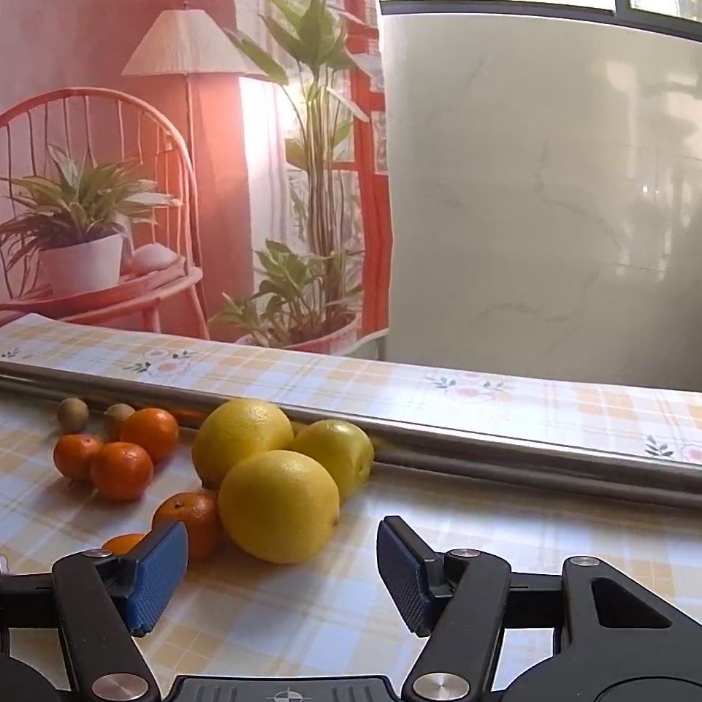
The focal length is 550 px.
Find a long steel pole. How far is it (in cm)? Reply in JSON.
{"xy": [576, 470], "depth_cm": 28.0}
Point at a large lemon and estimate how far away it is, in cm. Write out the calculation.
Location: (276, 500)
Edge pixels: (224, 480), (333, 530)
Size in the image = √((333 − 224)² + (530 − 480)²) = 120 px
Physical size ≈ 5.9 cm
Distance = focal length × physical size ÷ size in the image = 550 × 5.9 ÷ 120 = 27.0 cm
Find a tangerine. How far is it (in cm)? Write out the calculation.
Location: (122, 467)
Edge pixels: (90, 471), (153, 471)
Size in the image = 153 − 90 = 63 px
Physical size ≈ 3.9 cm
Distance = focal length × physical size ÷ size in the image = 550 × 3.9 ÷ 63 = 34.0 cm
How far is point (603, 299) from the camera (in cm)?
119.4
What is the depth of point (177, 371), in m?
0.489
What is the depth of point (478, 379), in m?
0.442
